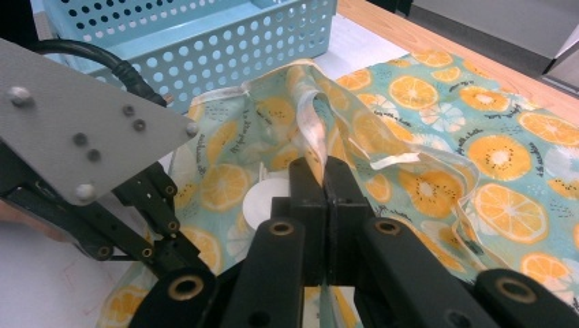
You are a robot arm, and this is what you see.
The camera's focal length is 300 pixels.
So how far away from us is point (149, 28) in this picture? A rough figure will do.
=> 0.42m
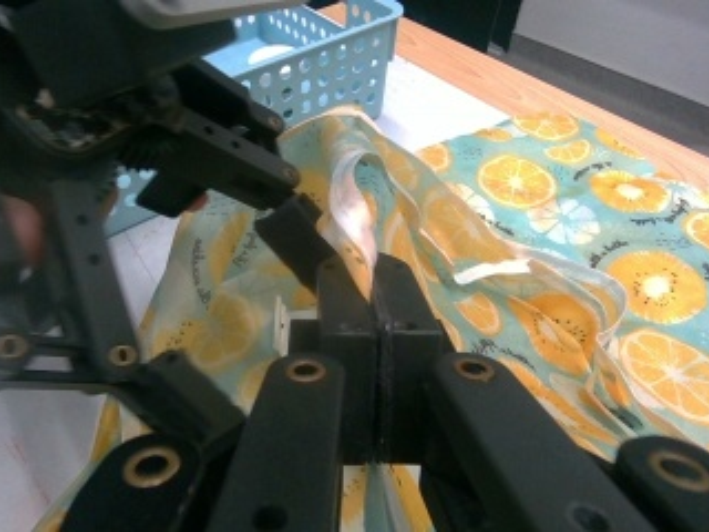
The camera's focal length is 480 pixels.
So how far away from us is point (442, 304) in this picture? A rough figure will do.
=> 0.25m
